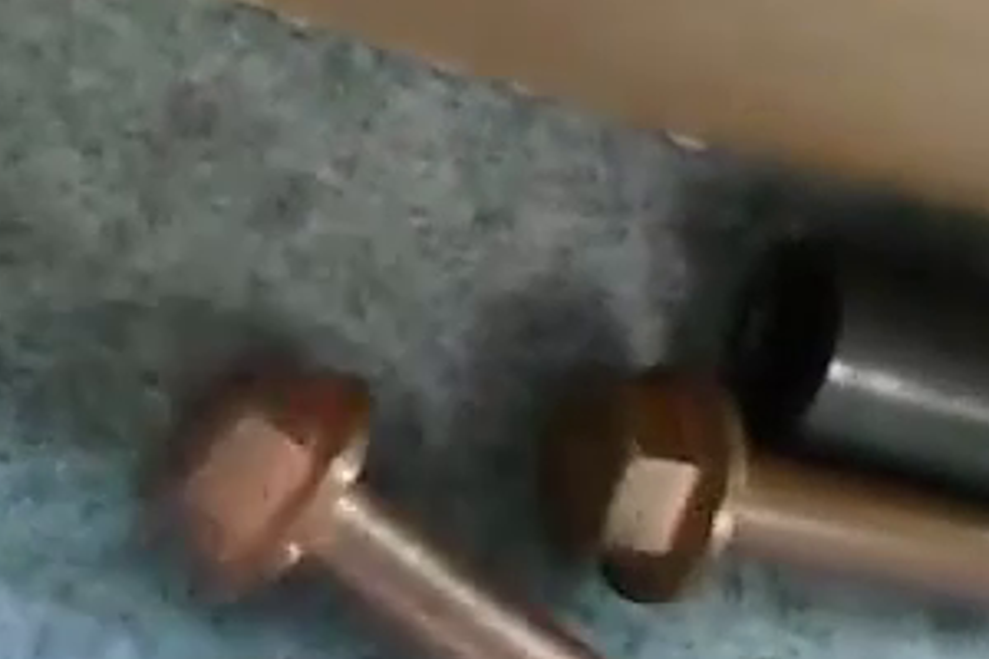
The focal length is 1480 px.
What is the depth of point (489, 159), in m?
0.122
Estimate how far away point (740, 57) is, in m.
0.095
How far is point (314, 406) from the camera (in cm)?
11.0
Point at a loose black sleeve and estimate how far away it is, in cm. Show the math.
Position in the image: (967, 380)
Endpoints: (928, 483), (979, 275)
Apparent span = sqrt((979 - 928)**2 + (483 - 275)**2) = 214 px
Physical span ~ 1.7 cm
Depth = focal length * physical span / apparent span = 1480 * 1.7 / 214 = 11.8 cm
